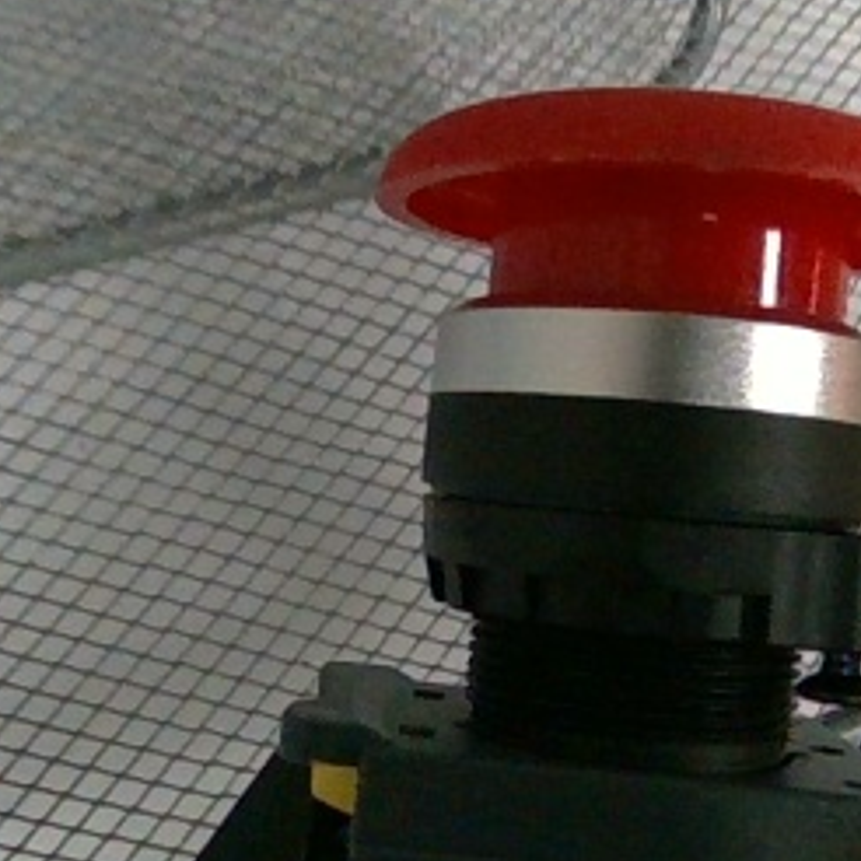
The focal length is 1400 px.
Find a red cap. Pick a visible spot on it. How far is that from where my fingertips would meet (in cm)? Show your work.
Where the fingertips would meet: at (573, 711), depth ≈ 10.2 cm
Red cap: at (656, 201), depth ≈ 7.9 cm
Forward = object depth - fingertip depth = 7.9 - 10.2 = -2.3 cm
Right of the fingertips ≈ 0.3 cm
Down from the fingertips ≈ -3.4 cm
Straight-line distance = sqrt(forward^2 + right^2 + down^2) = sqrt((-2.3)^2 + 0.3^2 + (-3.4)^2) = 4.1 cm
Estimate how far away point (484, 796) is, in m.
0.076
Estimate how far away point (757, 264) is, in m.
0.080
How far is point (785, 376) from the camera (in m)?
0.079
